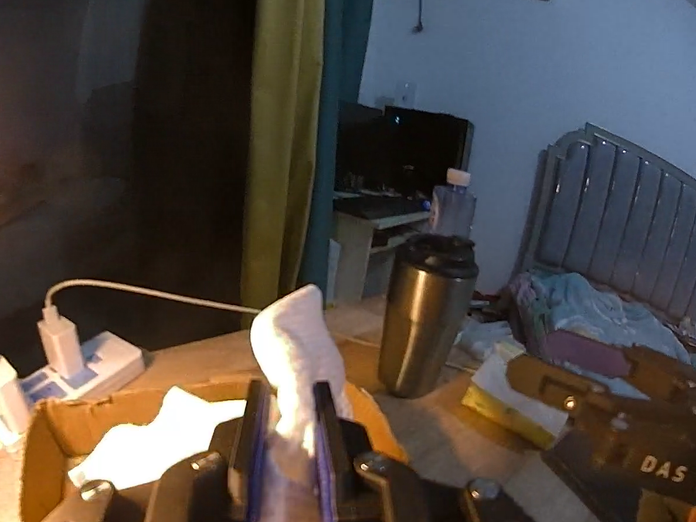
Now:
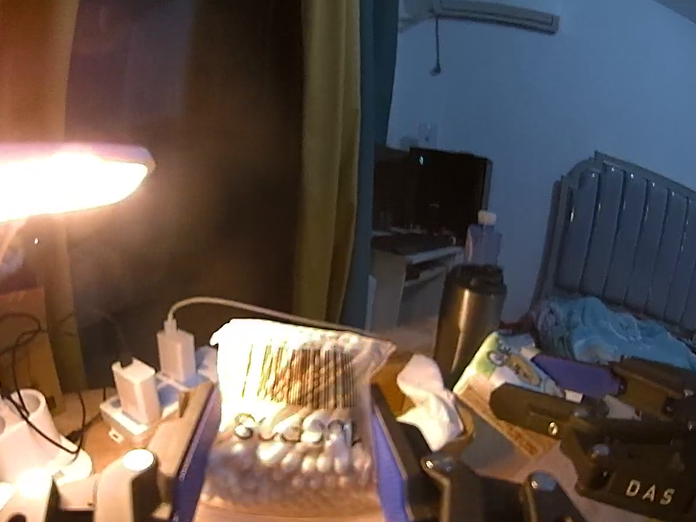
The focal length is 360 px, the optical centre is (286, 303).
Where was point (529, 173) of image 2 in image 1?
[513, 140]
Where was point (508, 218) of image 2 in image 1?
[487, 185]
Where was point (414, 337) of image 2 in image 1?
[365, 319]
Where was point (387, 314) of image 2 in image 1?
[351, 282]
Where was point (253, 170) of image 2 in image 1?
[196, 126]
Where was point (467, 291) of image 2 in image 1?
[422, 273]
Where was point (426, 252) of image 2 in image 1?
[396, 217]
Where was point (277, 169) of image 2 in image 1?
[225, 124]
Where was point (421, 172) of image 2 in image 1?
[396, 132]
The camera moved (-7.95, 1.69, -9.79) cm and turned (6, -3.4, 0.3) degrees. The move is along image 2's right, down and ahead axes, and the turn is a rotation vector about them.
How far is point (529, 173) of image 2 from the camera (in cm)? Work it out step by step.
In image 1: (513, 140)
Lens distortion: too large to triangulate
Depth ≈ 159.7 cm
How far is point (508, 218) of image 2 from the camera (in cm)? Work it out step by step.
In image 1: (487, 185)
Lens distortion: too large to triangulate
Depth ≈ 174.1 cm
